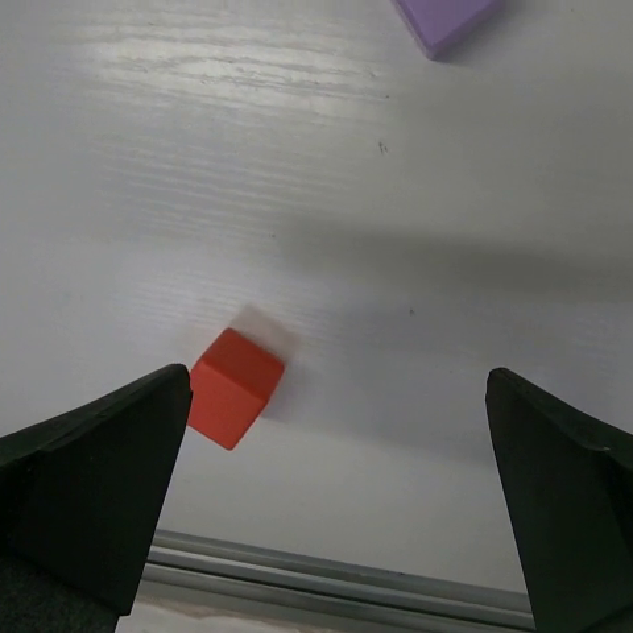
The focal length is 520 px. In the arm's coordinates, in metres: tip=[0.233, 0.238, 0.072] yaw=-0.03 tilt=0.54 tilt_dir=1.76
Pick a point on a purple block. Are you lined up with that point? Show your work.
Purple block: at (439, 23)
Spot straight below the gripper: (362, 311)
Error right in the picture ≈ 0.025 m
Error up in the picture ≈ 0.096 m
Picture right, in the arm's axes = (cos(yaw), sin(yaw)) = (cos(-0.03), sin(-0.03)) = (1.000, -0.030)
Picture up, in the arm's axes = (-sin(yaw), cos(yaw)) = (0.030, 1.000)
Move = error right × picture right + error up × picture up = 0.025 × (1.000, -0.030) + 0.096 × (0.030, 1.000) = (0.028, 0.095) m
Target = tip + move = (0.233, 0.238) + (0.028, 0.095) = (0.261, 0.333) m
Length of the move = √(0.028² + 0.095²) = 0.099 m
Lined up (within 0.02 m)? 0.099 ≥ 0.02, so no
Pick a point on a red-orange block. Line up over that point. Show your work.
Red-orange block: at (236, 375)
Spot straight below the gripper: (362, 311)
Error right in the picture ≈ -0.044 m
Error up in the picture ≈ -0.017 m
Picture right, in the arm's axes = (cos(yaw), sin(yaw)) = (cos(-0.03), sin(-0.03)) = (1.000, -0.030)
Picture up, in the arm's axes = (-sin(yaw), cos(yaw)) = (0.030, 1.000)
Move = error right × picture right + error up × picture up = -0.044 × (1.000, -0.030) + (-0.017) × (0.030, 1.000) = (-0.045, -0.016) m
Target = tip + move = (0.233, 0.238) + (-0.045, -0.016) = (0.188, 0.222) m
Length of the move = √((-0.045)² + (-0.016)²) = 0.048 m
Lined up already (within 0.02 m)? 0.048 ≥ 0.02, so no
